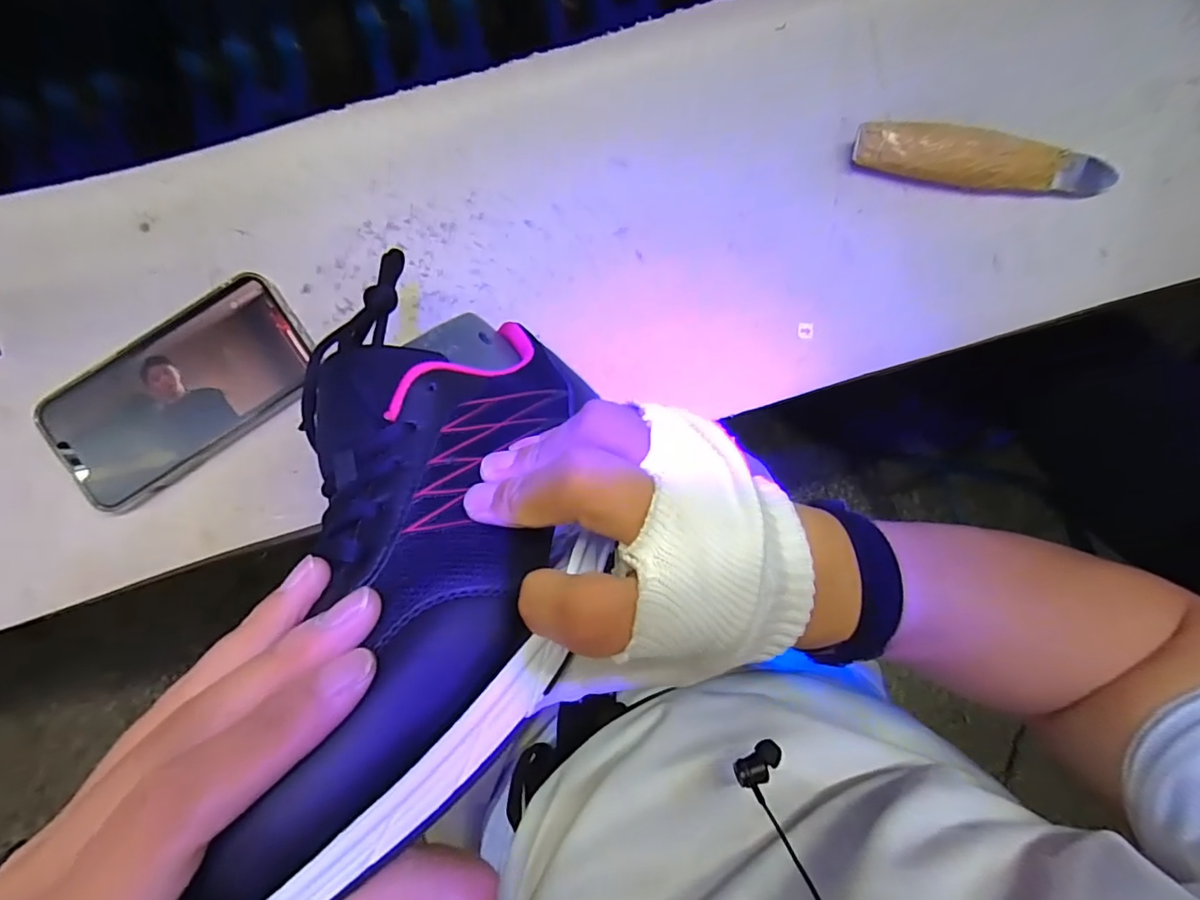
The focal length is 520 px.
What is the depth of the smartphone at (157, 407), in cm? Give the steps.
Edges: (65, 467), (294, 319)
Real size across the line of sight ≈ 17.0 cm
Size in the image = sqrt((294 - 65)^2 + (467 - 319)^2) = 273 px
Depth = focal length * real size / size in the image = 520 * 17.0 / 273 = 32.4 cm
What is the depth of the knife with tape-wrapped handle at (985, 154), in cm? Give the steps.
Edges: (854, 142), (1118, 179)
Real size across the line of sight ≈ 17.1 cm
Size in the image = sqrt((1118 - 854)^2 + (179 - 142)^2) = 267 px
Depth = focal length * real size / size in the image = 520 * 17.1 / 267 = 33.3 cm
